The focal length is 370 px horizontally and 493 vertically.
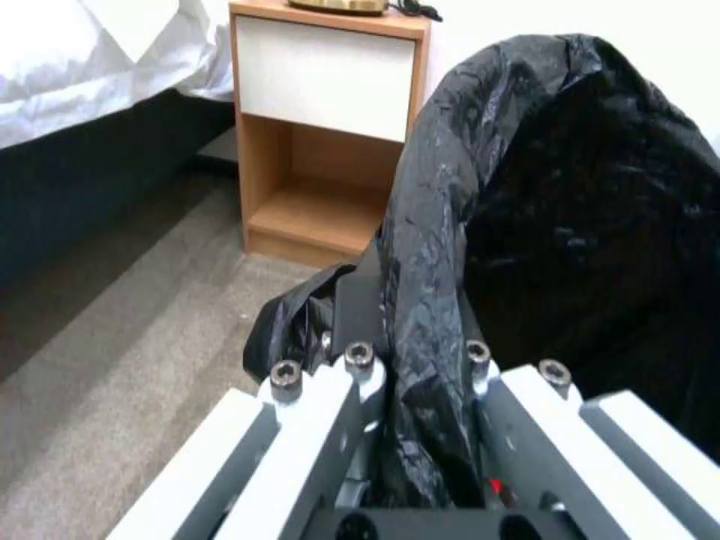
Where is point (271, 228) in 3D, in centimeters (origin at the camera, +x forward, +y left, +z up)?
(91.5, 21.3, 7.8)

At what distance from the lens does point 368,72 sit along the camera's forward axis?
730 mm

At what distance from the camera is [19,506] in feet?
1.583

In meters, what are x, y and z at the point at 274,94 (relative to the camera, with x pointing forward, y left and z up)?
(0.786, 0.179, 0.282)

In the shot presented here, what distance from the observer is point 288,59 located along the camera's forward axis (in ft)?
2.467

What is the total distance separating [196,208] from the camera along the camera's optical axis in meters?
1.085

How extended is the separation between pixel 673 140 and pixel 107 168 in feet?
2.527

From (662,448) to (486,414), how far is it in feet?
0.114

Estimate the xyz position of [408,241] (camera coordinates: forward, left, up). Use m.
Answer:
(0.108, -0.015, 0.006)

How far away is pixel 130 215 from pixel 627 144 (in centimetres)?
113.6

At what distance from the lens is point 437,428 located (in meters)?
0.086

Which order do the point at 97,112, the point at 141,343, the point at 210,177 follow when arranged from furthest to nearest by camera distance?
the point at 210,177
the point at 141,343
the point at 97,112

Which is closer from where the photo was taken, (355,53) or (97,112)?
(97,112)

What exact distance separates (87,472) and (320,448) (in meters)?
0.622

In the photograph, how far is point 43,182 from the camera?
1.790 feet

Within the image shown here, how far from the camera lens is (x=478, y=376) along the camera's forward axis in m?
0.094

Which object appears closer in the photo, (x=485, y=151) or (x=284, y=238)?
(x=485, y=151)

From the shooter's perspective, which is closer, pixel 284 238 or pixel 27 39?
pixel 27 39

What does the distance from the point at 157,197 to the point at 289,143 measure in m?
0.416

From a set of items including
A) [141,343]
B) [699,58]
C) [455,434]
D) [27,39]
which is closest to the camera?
[455,434]

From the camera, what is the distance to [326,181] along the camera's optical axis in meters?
1.123

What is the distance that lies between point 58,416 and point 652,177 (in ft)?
2.515

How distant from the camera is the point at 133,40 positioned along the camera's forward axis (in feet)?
1.713
